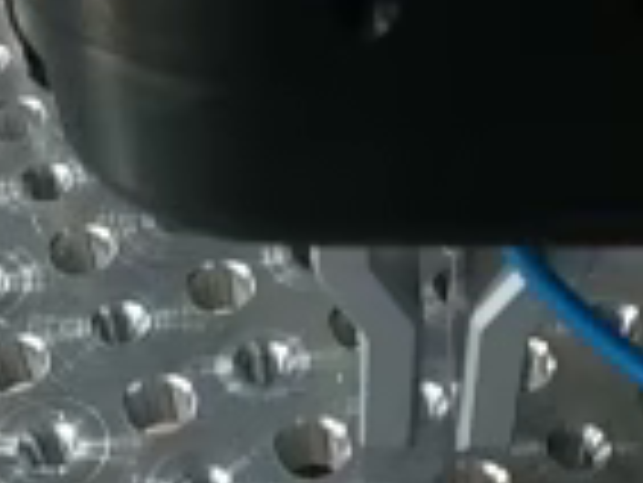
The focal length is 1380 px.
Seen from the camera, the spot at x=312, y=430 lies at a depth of 16.9 centimeters.
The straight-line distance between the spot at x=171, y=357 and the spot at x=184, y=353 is 0.2 centimeters.
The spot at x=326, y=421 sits 16.9 centimeters from the camera.
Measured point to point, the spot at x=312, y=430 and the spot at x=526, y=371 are 2.8 centimeters apart.
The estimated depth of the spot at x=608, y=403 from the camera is 16.9 centimeters.
